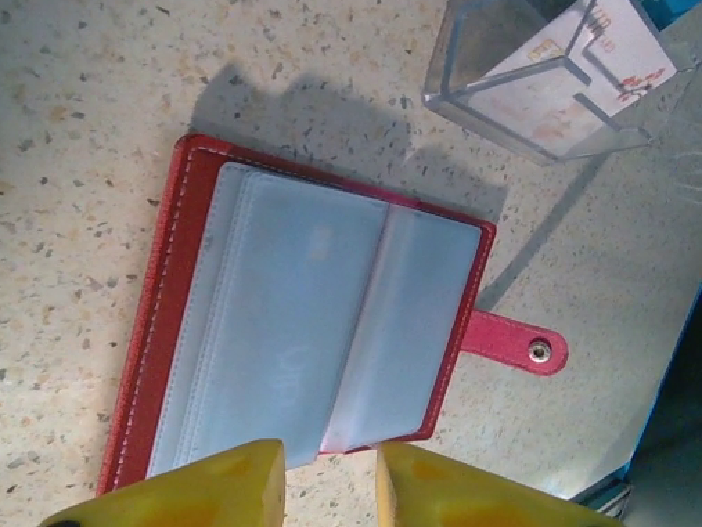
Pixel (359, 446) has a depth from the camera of 21 cm.
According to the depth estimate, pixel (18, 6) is 10 cm from the camera.
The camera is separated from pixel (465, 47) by 19 cm.
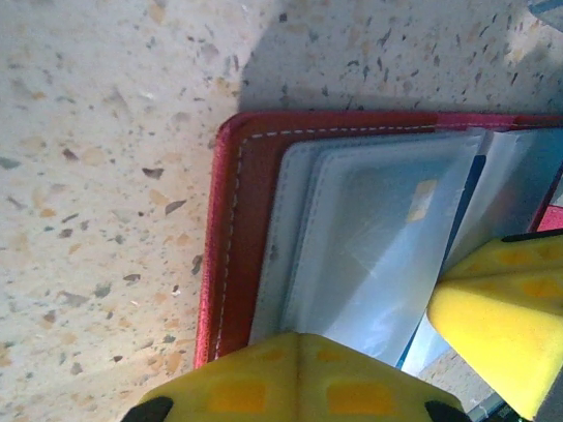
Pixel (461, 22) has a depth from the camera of 9 cm.
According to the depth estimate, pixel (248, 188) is 7 cm from the camera.
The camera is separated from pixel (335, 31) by 7 cm.
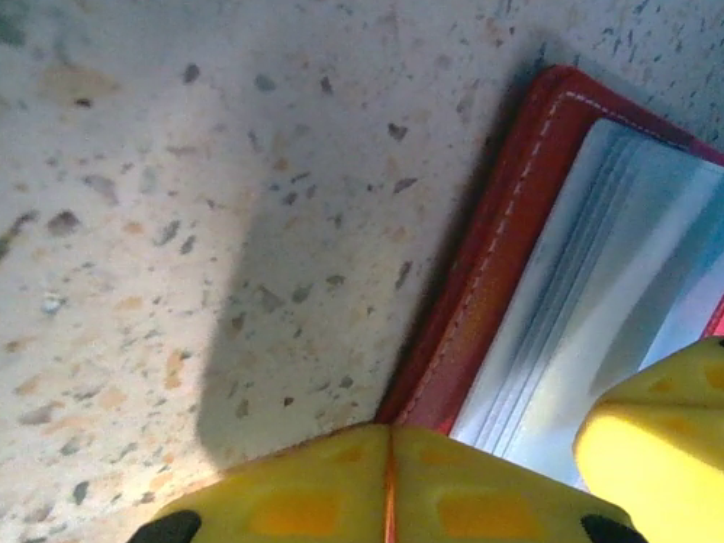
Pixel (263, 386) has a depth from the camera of 7 cm.
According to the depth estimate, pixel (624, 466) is 10 cm from the camera.
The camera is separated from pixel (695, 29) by 10 cm.
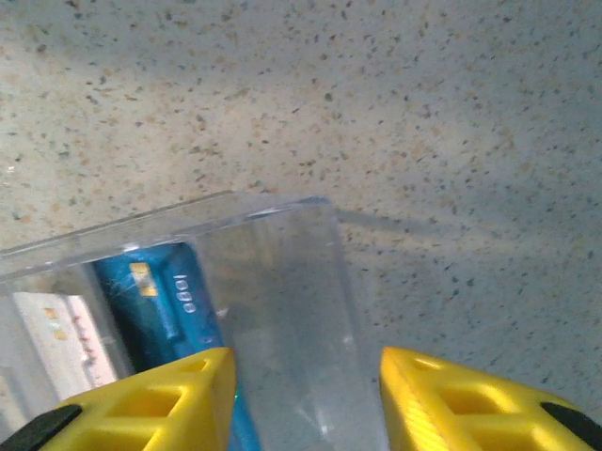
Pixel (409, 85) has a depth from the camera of 15 cm.
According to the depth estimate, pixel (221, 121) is 14 cm from the camera.
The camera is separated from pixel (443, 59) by 15 cm.
